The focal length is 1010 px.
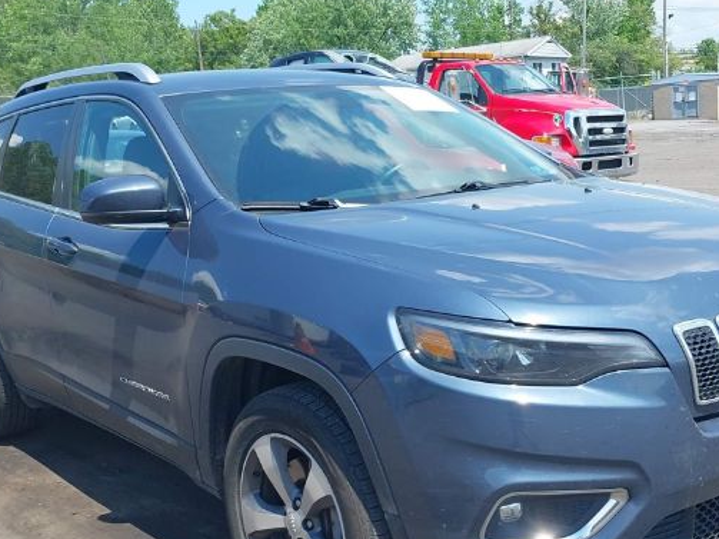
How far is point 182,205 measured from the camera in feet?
12.0

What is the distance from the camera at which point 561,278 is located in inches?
110

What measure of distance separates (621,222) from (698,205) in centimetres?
53

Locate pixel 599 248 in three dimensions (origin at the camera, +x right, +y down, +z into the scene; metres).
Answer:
(0.73, -0.06, 3.04)

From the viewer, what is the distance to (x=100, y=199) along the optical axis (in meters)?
3.56

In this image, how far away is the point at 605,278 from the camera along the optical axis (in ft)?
9.21

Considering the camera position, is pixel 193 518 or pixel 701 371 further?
pixel 193 518

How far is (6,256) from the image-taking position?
4923 mm

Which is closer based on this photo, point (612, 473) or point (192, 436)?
point (612, 473)

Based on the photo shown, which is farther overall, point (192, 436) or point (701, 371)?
point (192, 436)

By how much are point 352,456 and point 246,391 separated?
0.70 meters

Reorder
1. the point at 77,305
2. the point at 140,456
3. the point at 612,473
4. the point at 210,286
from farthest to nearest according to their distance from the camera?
the point at 140,456 → the point at 77,305 → the point at 210,286 → the point at 612,473

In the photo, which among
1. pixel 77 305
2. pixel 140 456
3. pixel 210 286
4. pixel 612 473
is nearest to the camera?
pixel 612 473

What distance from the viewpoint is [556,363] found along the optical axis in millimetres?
2624

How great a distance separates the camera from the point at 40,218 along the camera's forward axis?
15.2 ft

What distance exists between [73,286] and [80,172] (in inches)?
21.4

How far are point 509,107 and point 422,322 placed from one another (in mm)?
14251

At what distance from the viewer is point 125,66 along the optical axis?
445 centimetres

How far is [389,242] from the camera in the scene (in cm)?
309

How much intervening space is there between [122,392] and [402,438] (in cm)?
170

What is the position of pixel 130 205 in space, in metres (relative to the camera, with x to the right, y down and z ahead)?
(-0.80, -0.22, 3.57)

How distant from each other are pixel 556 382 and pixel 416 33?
60.5 m

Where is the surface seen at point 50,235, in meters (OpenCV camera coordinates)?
(-1.36, -0.15, 4.48)
